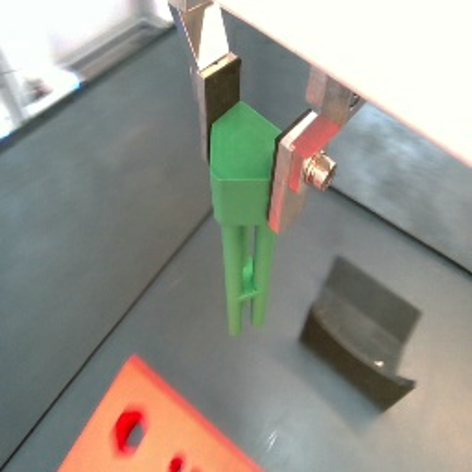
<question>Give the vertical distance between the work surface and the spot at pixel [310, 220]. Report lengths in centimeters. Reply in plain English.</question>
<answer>The spot at pixel [310, 220] is 0.0 cm above the work surface.</answer>
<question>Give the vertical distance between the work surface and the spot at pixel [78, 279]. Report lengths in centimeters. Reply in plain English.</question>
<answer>Measured up from the work surface, the spot at pixel [78, 279] is at 5.9 cm.</answer>
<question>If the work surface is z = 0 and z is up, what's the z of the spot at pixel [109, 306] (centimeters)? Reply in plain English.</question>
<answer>The spot at pixel [109, 306] is 2.2 cm above the work surface.</answer>
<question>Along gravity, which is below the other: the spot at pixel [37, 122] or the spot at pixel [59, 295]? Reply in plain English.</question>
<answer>The one that's lower is the spot at pixel [59, 295].</answer>
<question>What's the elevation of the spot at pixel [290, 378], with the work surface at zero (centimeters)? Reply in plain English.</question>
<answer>The spot at pixel [290, 378] is 0.0 cm above the work surface.</answer>
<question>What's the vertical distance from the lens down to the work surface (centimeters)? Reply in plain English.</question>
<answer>The lens's height over the work surface is 37.7 cm.</answer>
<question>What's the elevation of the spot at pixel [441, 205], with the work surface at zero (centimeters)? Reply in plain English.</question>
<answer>The spot at pixel [441, 205] is 4.6 cm above the work surface.</answer>
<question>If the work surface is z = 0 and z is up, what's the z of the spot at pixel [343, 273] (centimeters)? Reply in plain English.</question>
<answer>Measured up from the work surface, the spot at pixel [343, 273] is at 2.6 cm.</answer>
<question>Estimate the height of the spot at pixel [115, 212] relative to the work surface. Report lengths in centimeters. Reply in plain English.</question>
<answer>Measured up from the work surface, the spot at pixel [115, 212] is at 7.6 cm.</answer>
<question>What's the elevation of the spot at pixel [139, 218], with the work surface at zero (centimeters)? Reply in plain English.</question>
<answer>Measured up from the work surface, the spot at pixel [139, 218] is at 5.7 cm.</answer>
